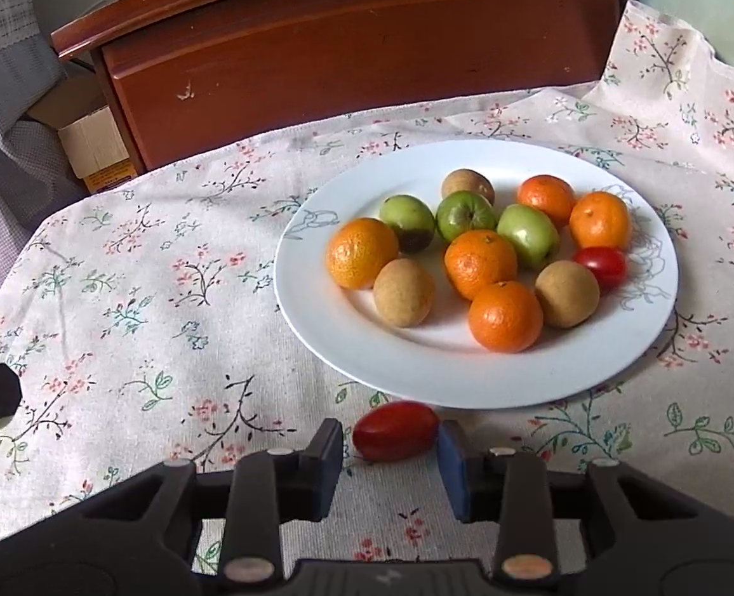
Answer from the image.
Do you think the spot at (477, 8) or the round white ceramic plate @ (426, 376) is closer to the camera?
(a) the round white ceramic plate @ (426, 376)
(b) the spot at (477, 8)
(a)
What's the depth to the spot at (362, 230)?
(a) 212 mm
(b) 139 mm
(a)
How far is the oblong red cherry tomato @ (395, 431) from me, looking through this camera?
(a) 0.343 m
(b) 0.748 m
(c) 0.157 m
(c)
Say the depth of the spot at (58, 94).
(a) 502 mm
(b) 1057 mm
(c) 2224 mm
(a)
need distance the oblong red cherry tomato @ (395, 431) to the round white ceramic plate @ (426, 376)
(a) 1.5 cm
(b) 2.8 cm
(b)
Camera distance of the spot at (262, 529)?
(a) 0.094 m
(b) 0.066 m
(b)
